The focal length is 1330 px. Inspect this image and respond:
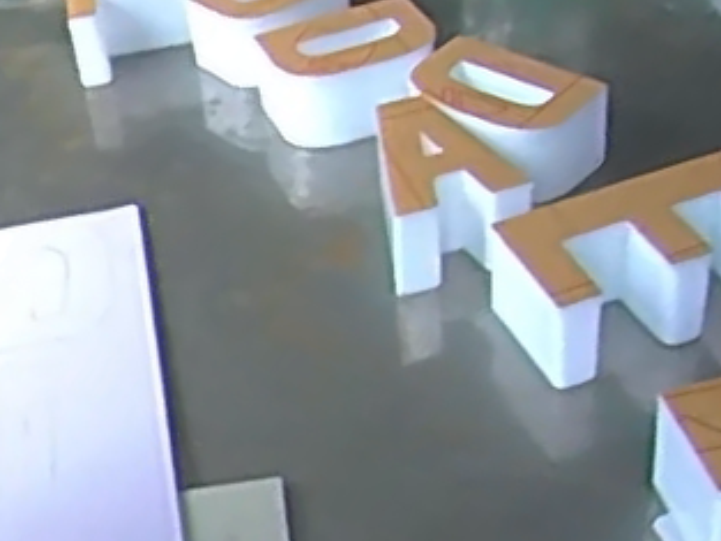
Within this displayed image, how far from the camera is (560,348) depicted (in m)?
0.508

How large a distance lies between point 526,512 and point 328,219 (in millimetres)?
210

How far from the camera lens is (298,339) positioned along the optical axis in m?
0.563

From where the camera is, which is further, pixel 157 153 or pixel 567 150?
pixel 157 153

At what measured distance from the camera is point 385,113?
1.952 ft

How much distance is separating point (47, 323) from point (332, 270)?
12.8cm

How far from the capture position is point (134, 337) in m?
0.550

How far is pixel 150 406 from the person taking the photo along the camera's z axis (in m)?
0.514

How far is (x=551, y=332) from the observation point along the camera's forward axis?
0.507 m

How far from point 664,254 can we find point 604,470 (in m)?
0.090

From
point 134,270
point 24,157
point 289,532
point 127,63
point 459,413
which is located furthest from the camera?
point 127,63

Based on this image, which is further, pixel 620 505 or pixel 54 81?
pixel 54 81

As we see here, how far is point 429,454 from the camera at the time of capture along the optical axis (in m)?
0.502

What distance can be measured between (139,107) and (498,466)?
33.2cm

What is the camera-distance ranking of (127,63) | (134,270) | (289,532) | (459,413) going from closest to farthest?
(289,532)
(459,413)
(134,270)
(127,63)

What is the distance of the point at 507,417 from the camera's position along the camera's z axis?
51.9 cm

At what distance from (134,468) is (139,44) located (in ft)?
1.025

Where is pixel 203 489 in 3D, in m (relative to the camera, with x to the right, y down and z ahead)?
(-0.056, 0.079, 0.479)

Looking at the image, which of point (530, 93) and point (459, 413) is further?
point (530, 93)

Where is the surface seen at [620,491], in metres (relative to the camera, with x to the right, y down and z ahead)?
(0.091, 0.077, 0.477)

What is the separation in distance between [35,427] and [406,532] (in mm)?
150

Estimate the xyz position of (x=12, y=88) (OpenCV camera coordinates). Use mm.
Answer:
(-191, -100, 720)

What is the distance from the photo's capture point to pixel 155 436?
1.644 ft
